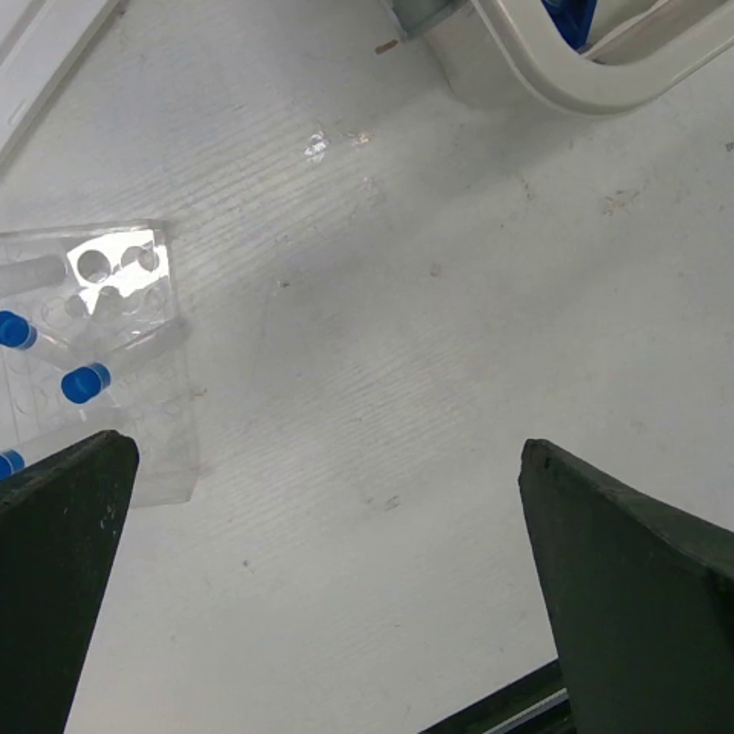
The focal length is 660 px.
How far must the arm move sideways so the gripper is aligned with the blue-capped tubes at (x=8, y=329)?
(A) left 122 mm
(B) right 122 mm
A
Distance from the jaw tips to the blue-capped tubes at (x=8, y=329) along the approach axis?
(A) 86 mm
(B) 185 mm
A
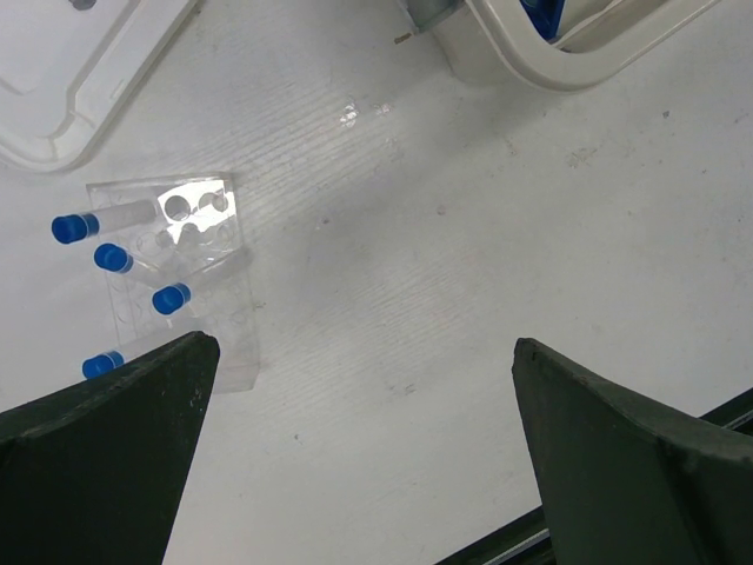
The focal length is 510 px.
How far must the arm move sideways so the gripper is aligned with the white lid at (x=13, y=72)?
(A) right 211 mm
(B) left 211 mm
B
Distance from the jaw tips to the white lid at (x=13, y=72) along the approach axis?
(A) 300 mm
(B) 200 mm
B
